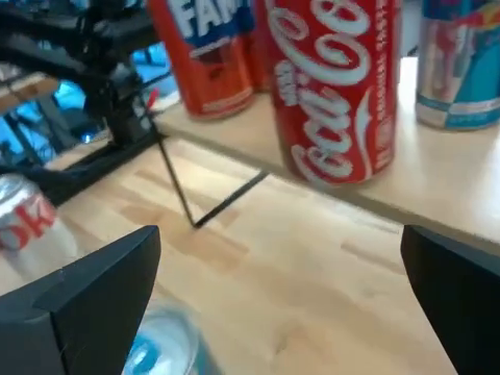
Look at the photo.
Looking at the red Coca-Cola can @ column 327, row 38, you'd find the gripper off to the left in this shot.
Carrying the Diet Coke can @ column 15, row 222 to the red Coca-Cola can @ column 327, row 38 means a horizontal move to the right in the frame.
Sideways direction for the Red Bull can @ column 473, row 29 to reach alignment with the gripper, in image terms: left.
